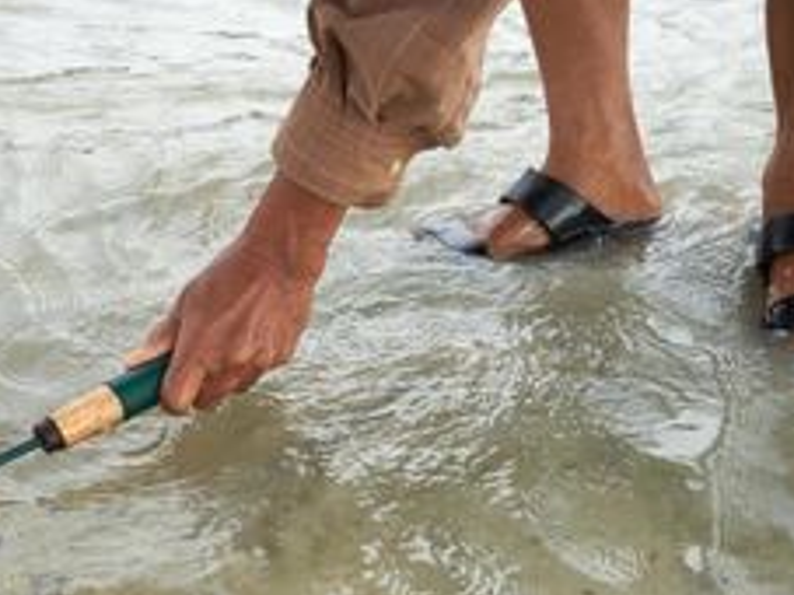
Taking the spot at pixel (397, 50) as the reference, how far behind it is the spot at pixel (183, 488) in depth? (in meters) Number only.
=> 0.32
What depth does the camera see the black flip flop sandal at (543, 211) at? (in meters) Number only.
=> 2.14
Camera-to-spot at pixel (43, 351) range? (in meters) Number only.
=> 1.98
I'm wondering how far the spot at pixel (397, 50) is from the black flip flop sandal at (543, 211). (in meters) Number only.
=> 0.68
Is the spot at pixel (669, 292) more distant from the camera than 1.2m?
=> Yes.
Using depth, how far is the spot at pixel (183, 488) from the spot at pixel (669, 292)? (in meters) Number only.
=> 0.56
